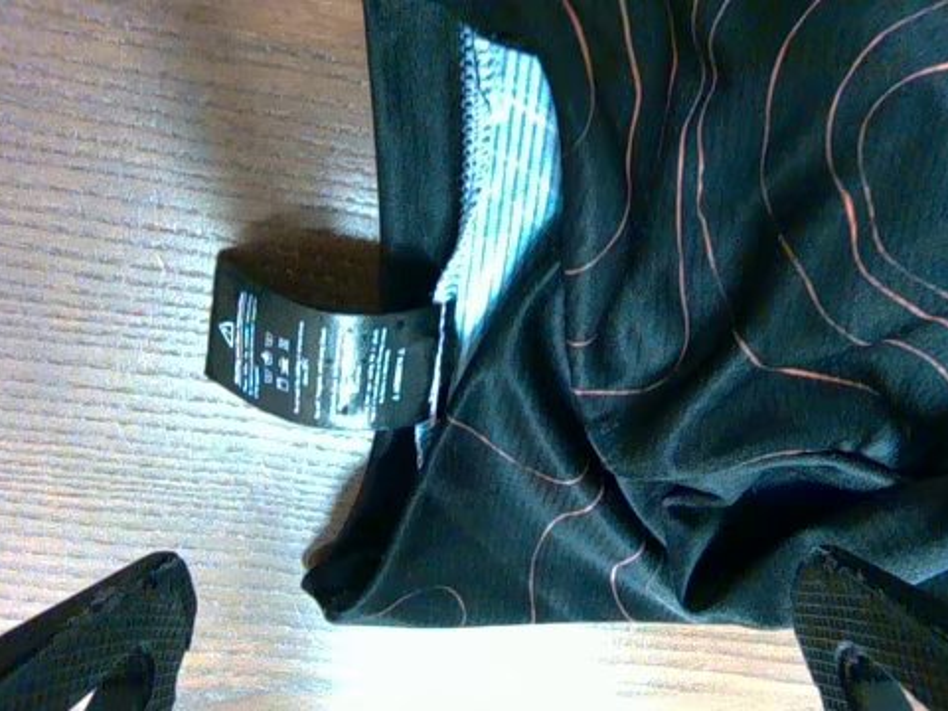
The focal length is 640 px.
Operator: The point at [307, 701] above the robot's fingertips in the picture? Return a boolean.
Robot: false
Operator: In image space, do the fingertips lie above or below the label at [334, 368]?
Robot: below
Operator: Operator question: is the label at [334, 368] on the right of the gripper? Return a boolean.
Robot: false
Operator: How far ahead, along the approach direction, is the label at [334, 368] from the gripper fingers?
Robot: roughly 4.3 centimeters
